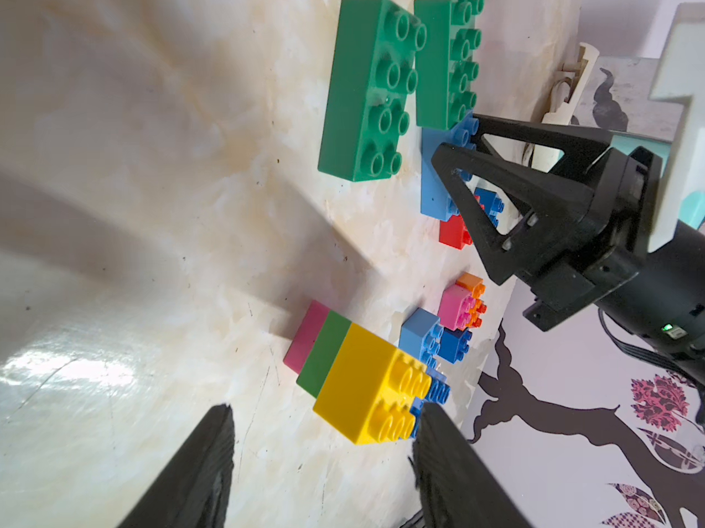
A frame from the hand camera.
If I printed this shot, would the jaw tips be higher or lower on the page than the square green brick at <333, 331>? lower
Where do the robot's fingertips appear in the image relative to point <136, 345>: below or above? below
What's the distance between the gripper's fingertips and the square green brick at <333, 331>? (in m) 0.044
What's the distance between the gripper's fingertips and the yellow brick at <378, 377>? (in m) 0.033
